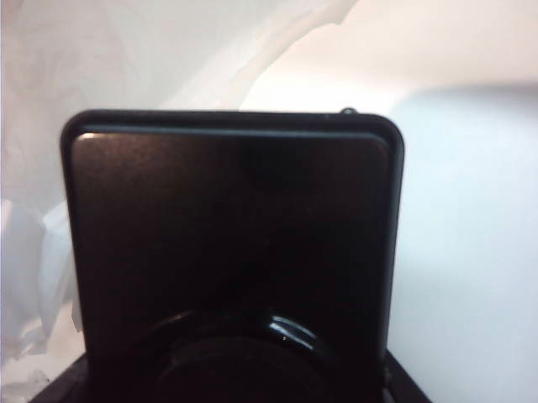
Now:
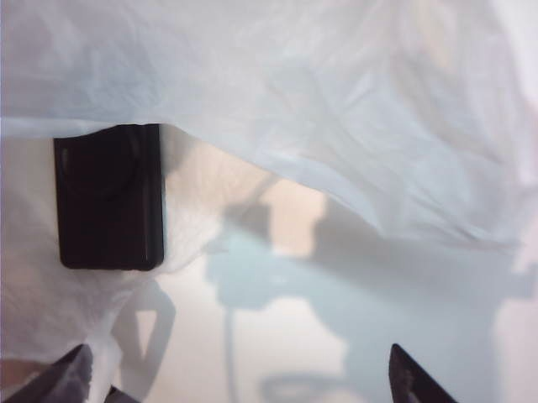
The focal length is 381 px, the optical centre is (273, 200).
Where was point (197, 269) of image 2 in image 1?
out of view
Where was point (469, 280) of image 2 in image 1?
out of view
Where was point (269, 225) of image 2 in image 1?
out of view
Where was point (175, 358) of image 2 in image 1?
out of view
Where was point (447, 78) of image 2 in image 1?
out of view
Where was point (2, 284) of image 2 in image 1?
out of view
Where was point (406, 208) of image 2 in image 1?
out of view
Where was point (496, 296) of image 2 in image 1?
out of view
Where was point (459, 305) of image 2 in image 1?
out of view
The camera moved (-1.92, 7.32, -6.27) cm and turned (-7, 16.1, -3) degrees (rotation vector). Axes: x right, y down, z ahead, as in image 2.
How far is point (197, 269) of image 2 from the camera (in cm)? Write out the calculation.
Match in image 1: out of view, so can't triangulate
Depth ~ 24.9 cm
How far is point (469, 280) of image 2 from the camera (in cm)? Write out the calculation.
Match in image 1: out of view, so can't triangulate
Depth ~ 21.4 cm
